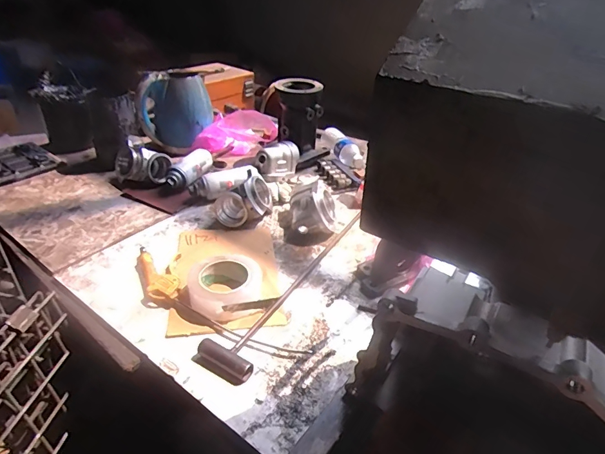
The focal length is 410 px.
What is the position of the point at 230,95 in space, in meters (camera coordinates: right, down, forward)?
(-0.241, -0.440, 1.369)

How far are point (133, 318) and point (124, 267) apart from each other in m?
0.134

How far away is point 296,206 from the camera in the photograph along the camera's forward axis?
874mm

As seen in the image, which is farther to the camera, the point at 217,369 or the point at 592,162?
the point at 217,369

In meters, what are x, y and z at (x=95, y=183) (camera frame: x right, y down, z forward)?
(-0.516, -0.108, 1.021)

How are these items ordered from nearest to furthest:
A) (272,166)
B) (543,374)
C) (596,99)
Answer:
(596,99)
(543,374)
(272,166)

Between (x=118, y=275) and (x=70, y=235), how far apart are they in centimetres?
18.7

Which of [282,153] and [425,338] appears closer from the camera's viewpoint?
[425,338]

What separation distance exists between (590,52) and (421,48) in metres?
0.080

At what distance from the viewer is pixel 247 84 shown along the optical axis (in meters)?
1.437

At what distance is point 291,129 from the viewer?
3.696 ft

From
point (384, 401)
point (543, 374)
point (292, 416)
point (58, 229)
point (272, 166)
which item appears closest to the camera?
point (543, 374)

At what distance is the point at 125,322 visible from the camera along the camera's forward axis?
0.648 m

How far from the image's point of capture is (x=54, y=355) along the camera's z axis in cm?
70.4

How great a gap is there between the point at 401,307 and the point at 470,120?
0.212 metres

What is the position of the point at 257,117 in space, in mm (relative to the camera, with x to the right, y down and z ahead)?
(-139, -337, 1266)

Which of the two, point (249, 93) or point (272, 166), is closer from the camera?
point (272, 166)

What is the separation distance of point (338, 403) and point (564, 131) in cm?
37.0

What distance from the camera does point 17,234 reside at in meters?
0.802

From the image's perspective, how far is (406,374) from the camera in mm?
478

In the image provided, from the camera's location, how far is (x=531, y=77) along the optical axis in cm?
19.8

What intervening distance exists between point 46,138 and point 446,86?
1.472m

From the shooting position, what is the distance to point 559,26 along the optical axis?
21.0 cm
